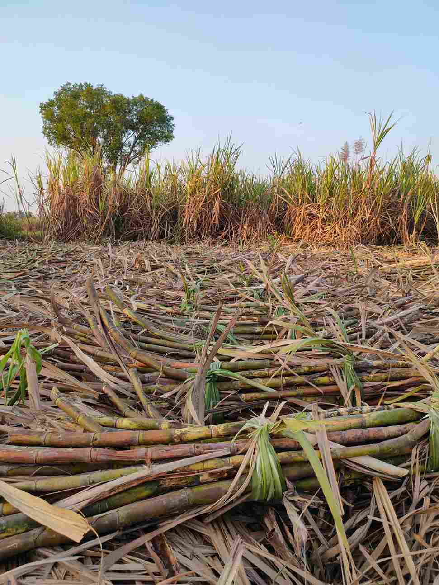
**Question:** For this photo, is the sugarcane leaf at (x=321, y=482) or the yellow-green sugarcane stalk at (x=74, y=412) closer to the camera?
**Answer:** the sugarcane leaf

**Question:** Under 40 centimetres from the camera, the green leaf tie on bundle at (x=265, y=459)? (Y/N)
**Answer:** N

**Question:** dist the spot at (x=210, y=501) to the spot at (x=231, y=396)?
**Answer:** ~39.4 centimetres

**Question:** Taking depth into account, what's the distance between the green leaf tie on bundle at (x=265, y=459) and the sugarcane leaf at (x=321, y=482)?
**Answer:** ~11.8 centimetres

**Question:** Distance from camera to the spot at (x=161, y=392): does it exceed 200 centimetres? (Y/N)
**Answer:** N

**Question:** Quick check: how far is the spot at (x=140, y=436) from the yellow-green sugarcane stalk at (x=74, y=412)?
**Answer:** ~20.6 centimetres

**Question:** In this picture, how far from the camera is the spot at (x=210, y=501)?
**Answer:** ~87.0 centimetres

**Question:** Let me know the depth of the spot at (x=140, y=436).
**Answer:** ~93.0 centimetres

